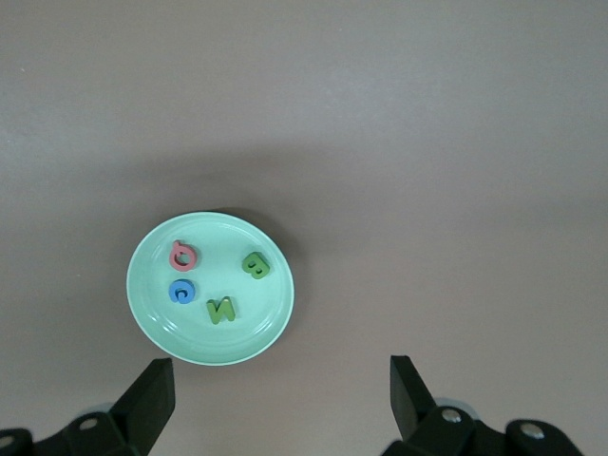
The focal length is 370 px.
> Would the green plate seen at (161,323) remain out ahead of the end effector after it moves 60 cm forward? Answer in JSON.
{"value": false}
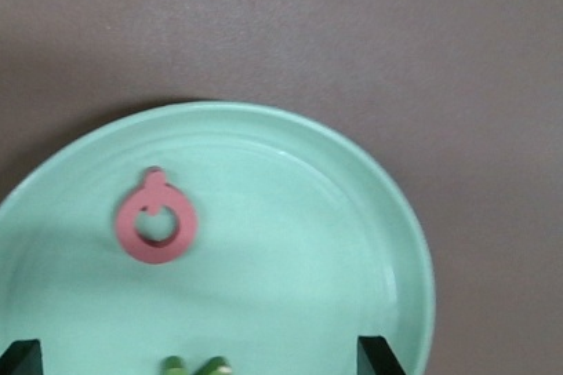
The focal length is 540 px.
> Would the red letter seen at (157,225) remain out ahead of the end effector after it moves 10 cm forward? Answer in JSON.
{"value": false}
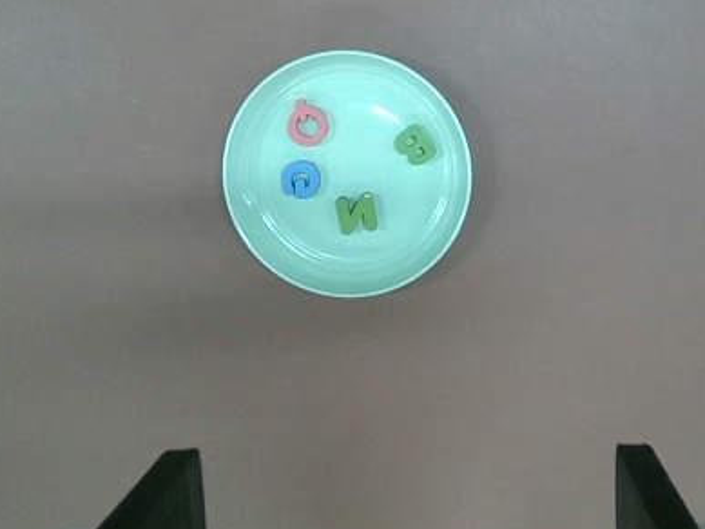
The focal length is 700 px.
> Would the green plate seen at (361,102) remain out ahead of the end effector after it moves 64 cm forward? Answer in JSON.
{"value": false}
